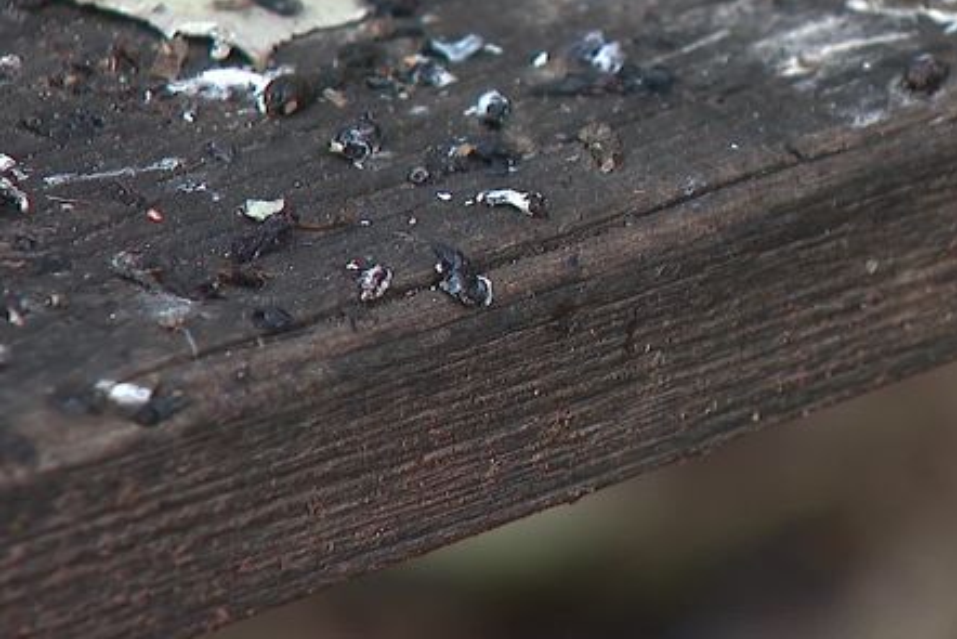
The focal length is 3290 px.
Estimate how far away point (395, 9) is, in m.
0.480
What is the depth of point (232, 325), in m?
0.404
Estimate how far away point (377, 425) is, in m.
0.414
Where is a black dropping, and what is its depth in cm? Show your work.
Location: (475, 157)
Edges: (436, 157), (516, 154)
Span in pixels = √((516 - 436)² + (157 - 154)²) = 80 px
Physical span ≈ 1.1 cm
Distance from the camera = focal length × physical span / span in pixels = 3290 × 1.1 / 80 = 45.2 cm
